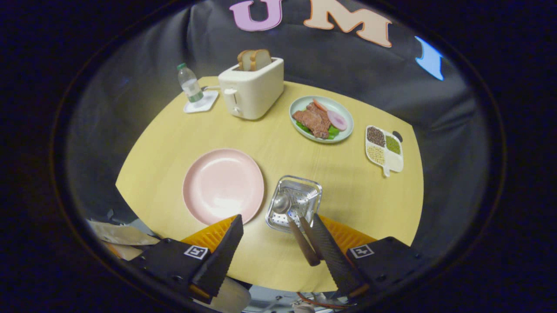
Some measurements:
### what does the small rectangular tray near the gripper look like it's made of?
shiny silver metal

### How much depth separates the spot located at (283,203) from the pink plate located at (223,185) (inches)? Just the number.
2.1

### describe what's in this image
A wide-angle view from a gripper over a pale yellow table with a toaster holding bread, a plate of food, an empty pink plate, a silver tray, a divided dish and a bottle, with colorful letters on a dark backdrop behind.

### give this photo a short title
Gripper over a tabletop meal setup

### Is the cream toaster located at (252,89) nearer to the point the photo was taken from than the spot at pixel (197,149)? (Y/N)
Y

